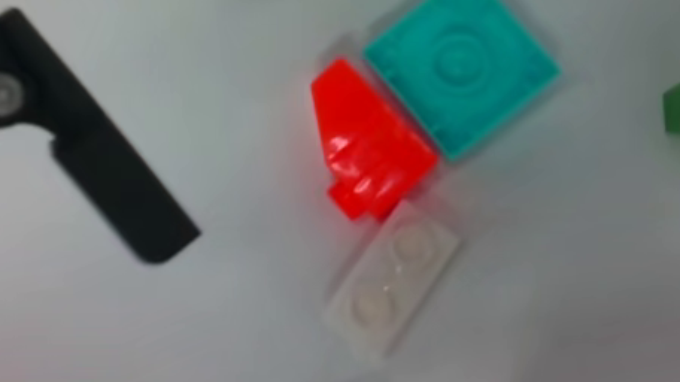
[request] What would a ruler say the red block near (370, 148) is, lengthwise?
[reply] That's around 29 millimetres.
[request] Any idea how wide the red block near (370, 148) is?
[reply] 20 millimetres, roughly.
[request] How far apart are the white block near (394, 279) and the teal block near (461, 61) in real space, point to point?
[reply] Straight line: 51 millimetres.
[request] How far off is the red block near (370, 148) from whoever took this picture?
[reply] It's about 197 millimetres away.
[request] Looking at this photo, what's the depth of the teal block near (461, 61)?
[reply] The camera is 204 millimetres from the teal block near (461, 61).
